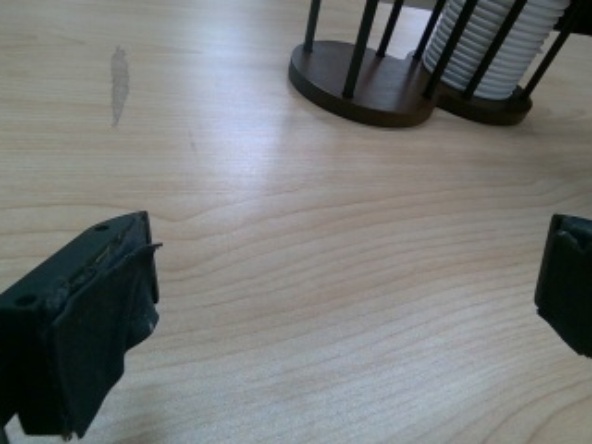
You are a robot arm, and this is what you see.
**Camera-to-surface at (71, 95) range? Reply in plain English.**
8.2 inches or so.

**I'm trying to figure out if the surface at (141, 363) or the surface at (130, 115) is closer to the camera. Which? Reply in plain English.**
The surface at (141, 363) is nearer.

**From where this photo was taken, how far away is the surface at (208, 54)? Reply in plain English.**
Approximately 10.9 inches.

**What's the length of the vector from the surface at (426, 365) to the surface at (71, 95)? Reply in plain English.**
That's roughly 8.2 inches.

**How much is the distance from the surface at (208, 54) to the surface at (282, 280)? Reply in plain English.**
7.6 inches or so.

**How far apart are the surface at (141, 363) and the surface at (391, 139) in real space, point to point? Reply in plain English.**
They're about 7.4 inches apart.

**Tell me if the surface at (391, 139) is beyond 20 inches from the camera. Write 1 for yes and 0 for no.**
0

